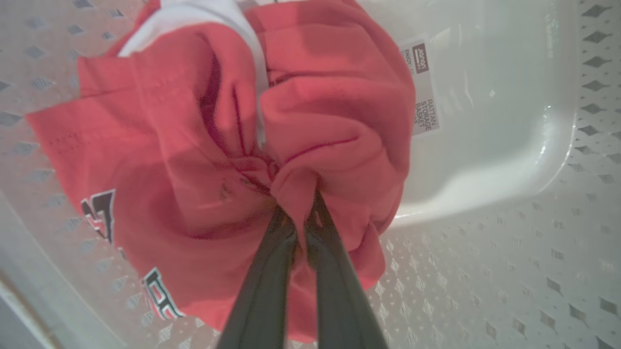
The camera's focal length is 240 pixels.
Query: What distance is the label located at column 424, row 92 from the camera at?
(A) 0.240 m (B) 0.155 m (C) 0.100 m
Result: (B)
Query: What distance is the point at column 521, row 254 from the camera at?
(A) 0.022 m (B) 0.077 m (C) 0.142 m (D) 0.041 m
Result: (C)
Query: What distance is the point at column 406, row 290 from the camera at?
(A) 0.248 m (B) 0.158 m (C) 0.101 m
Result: (B)
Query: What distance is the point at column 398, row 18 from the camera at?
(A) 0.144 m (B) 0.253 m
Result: (A)
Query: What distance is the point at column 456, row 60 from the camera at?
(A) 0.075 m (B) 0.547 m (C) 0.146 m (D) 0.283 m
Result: (C)
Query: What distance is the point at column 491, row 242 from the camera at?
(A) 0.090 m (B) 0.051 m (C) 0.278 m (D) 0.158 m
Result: (D)
